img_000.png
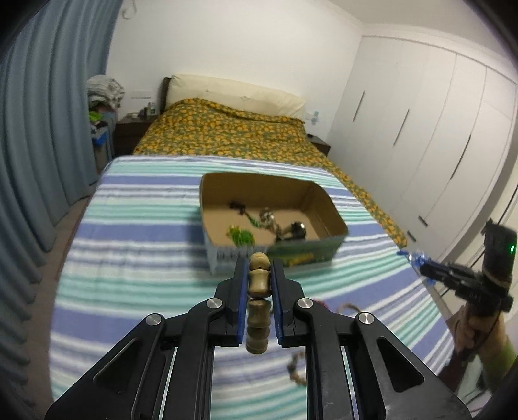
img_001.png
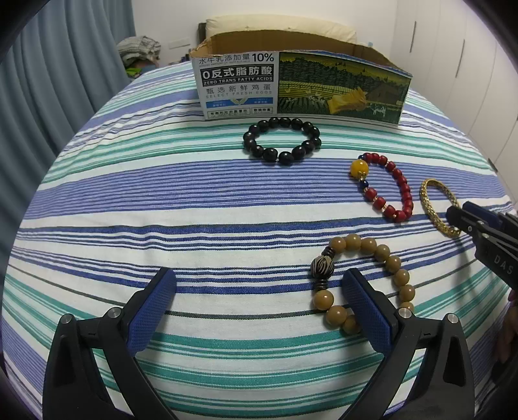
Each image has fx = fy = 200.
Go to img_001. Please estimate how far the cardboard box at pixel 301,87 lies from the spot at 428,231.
Roughly 0.19 m
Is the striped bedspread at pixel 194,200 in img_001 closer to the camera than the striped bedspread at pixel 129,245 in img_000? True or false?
True
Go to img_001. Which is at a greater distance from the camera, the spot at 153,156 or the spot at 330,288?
The spot at 153,156
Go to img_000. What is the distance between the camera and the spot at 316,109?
Roughly 2.46 m
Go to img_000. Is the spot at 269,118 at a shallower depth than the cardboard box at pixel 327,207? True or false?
False
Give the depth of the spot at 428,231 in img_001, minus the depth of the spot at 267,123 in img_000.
-1.95 m
